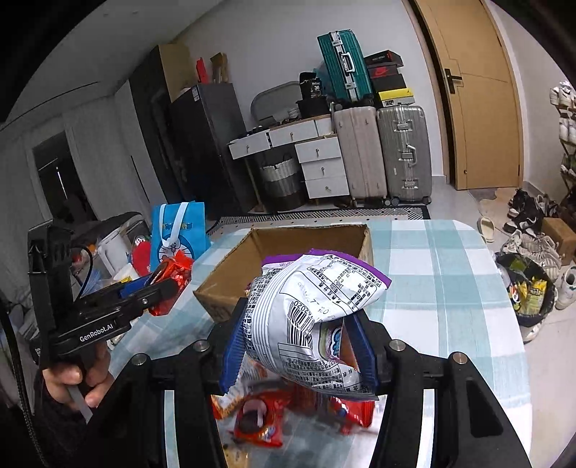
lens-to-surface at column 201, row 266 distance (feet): 2.1
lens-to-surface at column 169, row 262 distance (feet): 0.6
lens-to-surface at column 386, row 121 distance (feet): 4.6
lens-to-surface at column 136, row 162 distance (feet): 8.8
